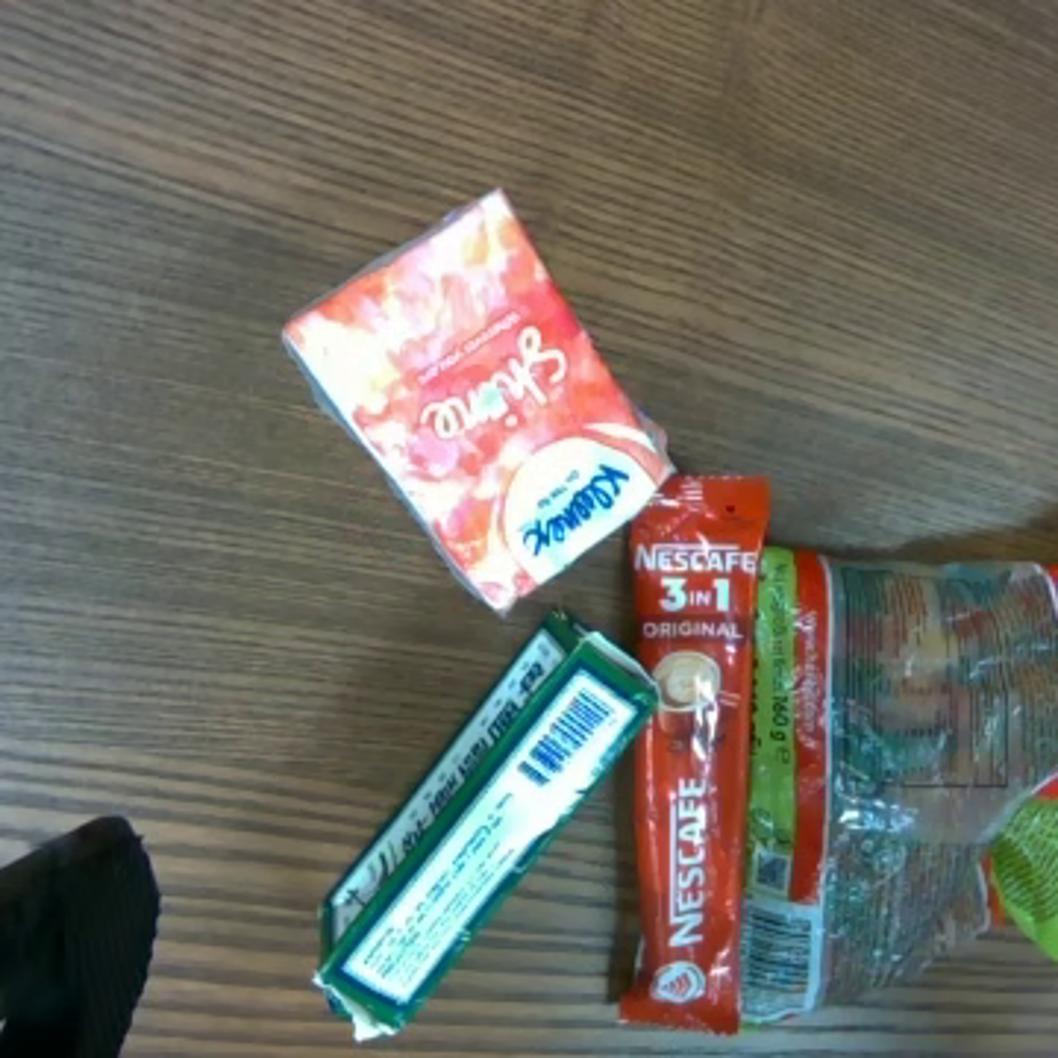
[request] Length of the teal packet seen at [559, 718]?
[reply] 10.0 centimetres
